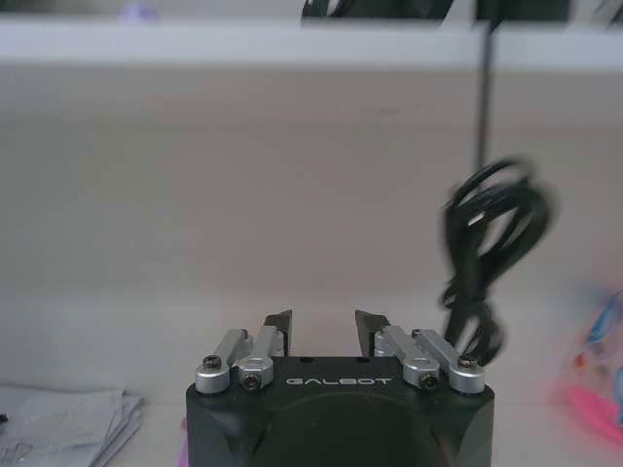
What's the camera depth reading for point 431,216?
Roughly 41.9 cm from the viewpoint.

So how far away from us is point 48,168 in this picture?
Roughly 40.9 cm.

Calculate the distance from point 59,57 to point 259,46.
My estimate is 9.1 cm.

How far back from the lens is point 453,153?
About 40.5 cm from the camera.

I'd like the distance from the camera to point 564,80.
About 19.0 cm.

